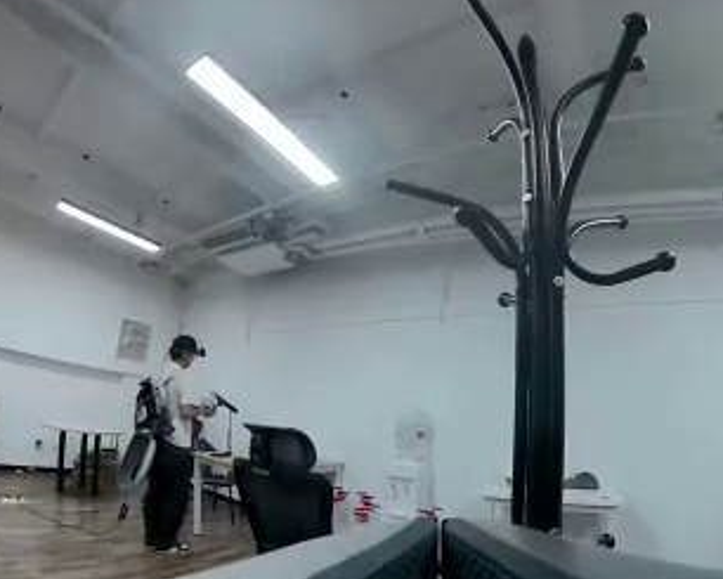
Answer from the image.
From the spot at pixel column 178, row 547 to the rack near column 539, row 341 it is 3.29 meters.
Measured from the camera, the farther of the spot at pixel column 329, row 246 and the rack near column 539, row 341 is the spot at pixel column 329, row 246.
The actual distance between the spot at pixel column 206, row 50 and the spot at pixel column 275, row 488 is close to 3.06 meters.
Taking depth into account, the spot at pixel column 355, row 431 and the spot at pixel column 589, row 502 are 2.14 meters apart.
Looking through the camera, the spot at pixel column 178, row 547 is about 2.35 meters away.
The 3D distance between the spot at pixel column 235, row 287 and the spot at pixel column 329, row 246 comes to 1.97 meters.
